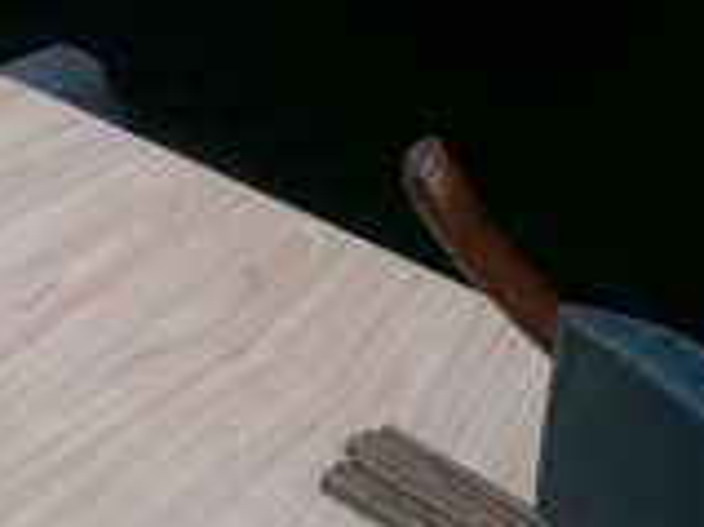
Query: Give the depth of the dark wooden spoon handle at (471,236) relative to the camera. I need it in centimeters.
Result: 17.1 centimeters.
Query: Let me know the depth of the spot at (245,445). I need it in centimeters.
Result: 36.4 centimeters.
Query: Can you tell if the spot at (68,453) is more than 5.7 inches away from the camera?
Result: Yep.
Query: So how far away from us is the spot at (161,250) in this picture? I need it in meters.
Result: 0.457 meters.
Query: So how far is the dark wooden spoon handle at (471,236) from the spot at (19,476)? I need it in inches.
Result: 8.7 inches.
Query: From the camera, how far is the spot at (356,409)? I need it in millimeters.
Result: 397 millimeters.
